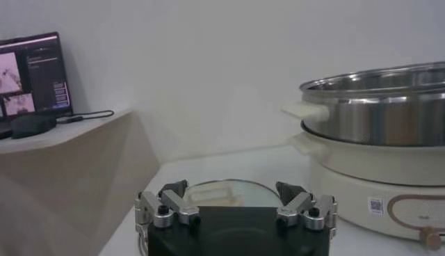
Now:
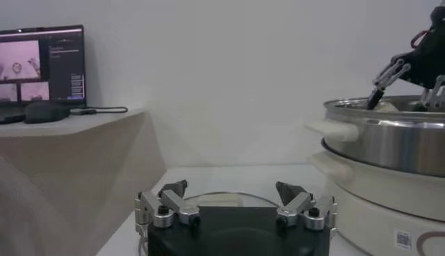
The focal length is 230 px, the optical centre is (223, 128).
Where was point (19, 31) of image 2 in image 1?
out of view
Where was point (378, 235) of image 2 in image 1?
[355, 204]
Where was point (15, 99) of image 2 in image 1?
[1, 114]
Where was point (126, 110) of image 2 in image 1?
[112, 113]
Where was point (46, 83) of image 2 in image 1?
[30, 94]
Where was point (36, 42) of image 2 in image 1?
[12, 54]
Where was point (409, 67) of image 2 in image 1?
moved
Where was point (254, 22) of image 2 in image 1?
[229, 11]
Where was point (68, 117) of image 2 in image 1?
[56, 127]
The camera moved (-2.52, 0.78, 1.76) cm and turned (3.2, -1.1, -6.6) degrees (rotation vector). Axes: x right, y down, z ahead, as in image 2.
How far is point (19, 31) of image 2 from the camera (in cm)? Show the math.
Same point in image 1: out of view, so can't triangulate
Depth ≈ 71.8 cm
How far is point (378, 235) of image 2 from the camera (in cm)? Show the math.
Same point in image 1: (355, 204)
Lens distortion: small
Corrected for the turn = (355, 204) rotated by (-3.2, 1.1, 6.6) degrees = (353, 235)
Shift in x = 353 − 378 = -25 px
Pixels from centre = 353 − 223 = 130 px
Depth = (focal length × move right − pixels from centre × move ahead) / shift = (230 × (-2.52) − 130 × 1.76) / (-25) = (-579.6 − 228.8) / (-25) = -808.4 / (-25) = 32.3 cm
